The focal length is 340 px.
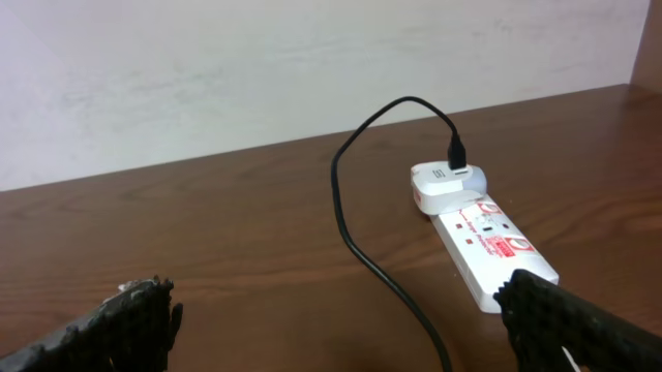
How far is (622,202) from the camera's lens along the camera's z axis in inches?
13.61

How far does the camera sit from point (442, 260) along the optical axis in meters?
0.312

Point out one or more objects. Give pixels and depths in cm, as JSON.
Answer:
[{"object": "charger", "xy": [443, 188], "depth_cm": 32.6}, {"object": "socket", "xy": [491, 248], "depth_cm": 28.7}]

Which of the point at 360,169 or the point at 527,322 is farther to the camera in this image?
the point at 360,169

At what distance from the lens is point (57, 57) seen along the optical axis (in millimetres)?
527

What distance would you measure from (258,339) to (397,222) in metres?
0.184

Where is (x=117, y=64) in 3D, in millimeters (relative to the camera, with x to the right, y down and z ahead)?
(-340, -194, 538)

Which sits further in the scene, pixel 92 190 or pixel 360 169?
pixel 92 190

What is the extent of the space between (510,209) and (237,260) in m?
0.302

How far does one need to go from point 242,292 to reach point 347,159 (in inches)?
10.34

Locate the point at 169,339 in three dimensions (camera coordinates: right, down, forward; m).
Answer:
(-0.045, 0.044, 0.094)

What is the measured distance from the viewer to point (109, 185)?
58.8 cm

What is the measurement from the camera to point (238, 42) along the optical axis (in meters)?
0.533

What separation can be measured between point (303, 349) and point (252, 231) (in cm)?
17.3

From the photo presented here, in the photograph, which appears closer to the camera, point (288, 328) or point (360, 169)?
point (288, 328)

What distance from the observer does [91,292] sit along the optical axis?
1.180ft

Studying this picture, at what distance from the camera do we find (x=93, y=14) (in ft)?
1.642

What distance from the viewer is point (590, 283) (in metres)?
0.271
